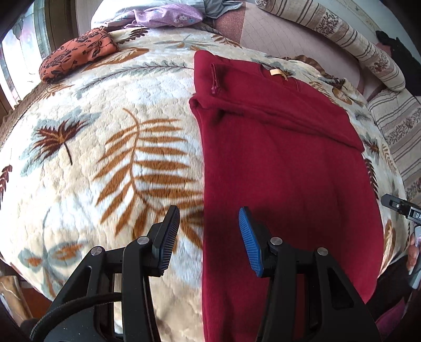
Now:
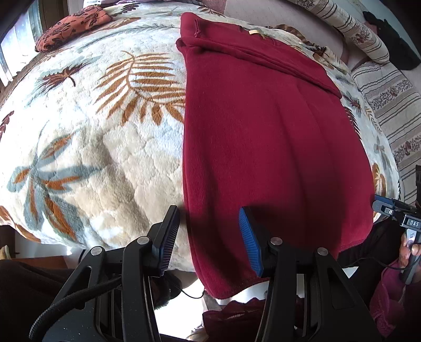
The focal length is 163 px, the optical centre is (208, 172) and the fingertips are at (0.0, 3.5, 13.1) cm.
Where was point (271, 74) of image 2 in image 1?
[295, 138]
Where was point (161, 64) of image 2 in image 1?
[172, 142]
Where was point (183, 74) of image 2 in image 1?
[199, 162]
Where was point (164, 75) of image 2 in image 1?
[175, 166]
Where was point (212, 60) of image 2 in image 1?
[232, 130]
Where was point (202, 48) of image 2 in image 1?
[220, 111]
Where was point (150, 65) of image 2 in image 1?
[158, 146]
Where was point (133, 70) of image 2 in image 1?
[137, 153]
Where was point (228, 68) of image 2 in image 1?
[249, 141]
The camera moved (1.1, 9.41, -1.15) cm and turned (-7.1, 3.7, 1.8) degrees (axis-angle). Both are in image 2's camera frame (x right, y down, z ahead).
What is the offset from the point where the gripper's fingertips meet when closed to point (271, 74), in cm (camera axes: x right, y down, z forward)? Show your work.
Same point in image 1: (295, 138)
Lens distortion: too large to triangulate
Depth ≈ 22.3 cm
Right of the camera ≈ 10.6 cm
Down from the camera ≈ -16.6 cm
Offset = (right, down, depth) − fingertips = (10.6, -16.6, 22.3) − (0.0, 3.5, 13.1) = (10.6, -20.1, 9.2) cm
Between the fingers? no
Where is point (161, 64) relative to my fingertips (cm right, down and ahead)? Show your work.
Same point in image 1: (172, 142)
Lens distortion: too large to triangulate
Depth ≈ 17.8 cm
Right of the camera ≈ -6.3 cm
Down from the camera ≈ -14.7 cm
Offset = (right, down, depth) − fingertips = (-6.3, -14.7, 17.8) − (0.0, 3.5, 13.1) = (-6.3, -18.2, 4.7) cm
Between the fingers? no
